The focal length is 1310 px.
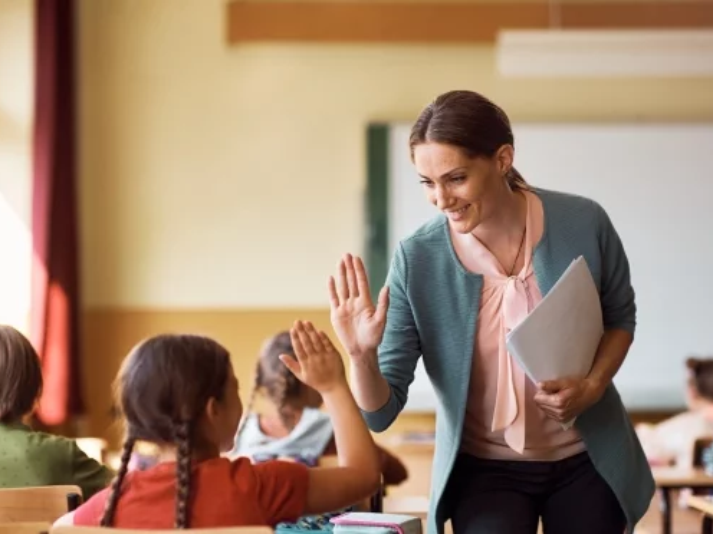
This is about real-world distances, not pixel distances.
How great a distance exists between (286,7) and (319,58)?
33 centimetres

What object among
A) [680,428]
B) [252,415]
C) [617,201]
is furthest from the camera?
[617,201]

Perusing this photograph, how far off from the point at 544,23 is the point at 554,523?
541cm

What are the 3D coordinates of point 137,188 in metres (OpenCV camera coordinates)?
(-1.24, -0.44, 7.44)

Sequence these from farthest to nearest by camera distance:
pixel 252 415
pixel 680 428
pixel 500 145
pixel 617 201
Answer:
1. pixel 617 201
2. pixel 680 428
3. pixel 252 415
4. pixel 500 145

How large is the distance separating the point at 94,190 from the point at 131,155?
287mm

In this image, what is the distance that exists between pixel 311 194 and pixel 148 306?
43.8 inches

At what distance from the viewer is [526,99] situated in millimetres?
7471

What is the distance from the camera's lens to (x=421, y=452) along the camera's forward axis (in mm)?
6652

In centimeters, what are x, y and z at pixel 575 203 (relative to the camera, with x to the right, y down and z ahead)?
(40, -12, 240)

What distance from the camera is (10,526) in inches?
87.9

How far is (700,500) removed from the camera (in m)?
3.35

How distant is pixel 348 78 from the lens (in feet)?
24.4

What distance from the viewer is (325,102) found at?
24.4 feet

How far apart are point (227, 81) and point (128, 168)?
2.46ft

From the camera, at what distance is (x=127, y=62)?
24.5 feet

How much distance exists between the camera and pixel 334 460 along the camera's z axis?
3.79m

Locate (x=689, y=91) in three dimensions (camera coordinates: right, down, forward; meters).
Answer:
(1.92, -1.02, 7.55)

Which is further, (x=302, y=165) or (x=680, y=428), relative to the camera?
(x=302, y=165)

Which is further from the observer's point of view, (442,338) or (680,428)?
(680,428)

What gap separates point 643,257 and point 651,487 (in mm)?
5156

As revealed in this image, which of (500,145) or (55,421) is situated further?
(55,421)

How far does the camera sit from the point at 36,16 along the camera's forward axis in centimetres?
701
